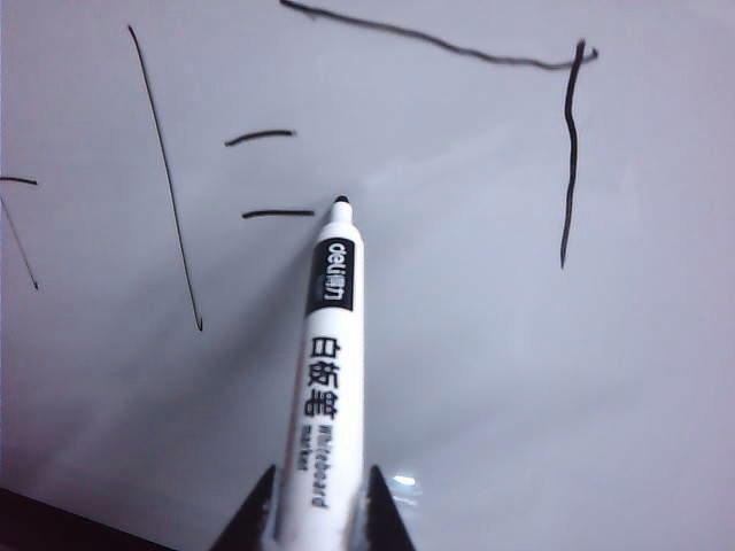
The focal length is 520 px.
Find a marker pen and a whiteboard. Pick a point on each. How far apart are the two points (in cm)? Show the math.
Marker pen: at (323, 465), depth: about 9.2 cm
Whiteboard: at (552, 402), depth: about 19.6 cm
Difference in the image plane: about 7.7 cm
Depth difference = 19.6 - 9.2 = 10.4 cm
Distance = sqrt(difference in the image plane^2 + depth difference^2) = sqrt(7.7^2 + 10.4^2) = 12.9 cm
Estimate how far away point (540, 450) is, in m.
0.212
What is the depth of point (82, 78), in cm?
18.5
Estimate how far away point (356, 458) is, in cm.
9.7
